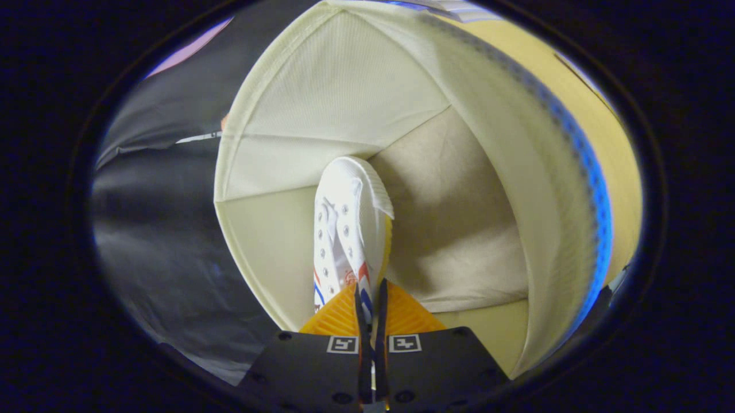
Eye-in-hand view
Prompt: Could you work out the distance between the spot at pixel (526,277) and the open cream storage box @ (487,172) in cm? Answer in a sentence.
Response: The open cream storage box @ (487,172) lies at a distance from the spot at pixel (526,277) of about 14.6 centimeters.

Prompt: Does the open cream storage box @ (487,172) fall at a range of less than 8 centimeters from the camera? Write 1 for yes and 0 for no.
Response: 0

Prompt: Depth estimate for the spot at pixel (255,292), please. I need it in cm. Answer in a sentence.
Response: The camera sees the spot at pixel (255,292) at a depth of 13.6 centimeters.

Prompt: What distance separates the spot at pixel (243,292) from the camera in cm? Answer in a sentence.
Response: Relative to the camera, the spot at pixel (243,292) sits at a depth of 37.2 centimeters.

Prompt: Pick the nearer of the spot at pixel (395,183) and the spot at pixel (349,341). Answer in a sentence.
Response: Of the spot at pixel (395,183) and the spot at pixel (349,341), the one in front from the camera's view is the spot at pixel (349,341).

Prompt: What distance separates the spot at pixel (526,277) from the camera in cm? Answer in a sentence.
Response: The distance between the lens and the spot at pixel (526,277) is 15.0 centimeters.

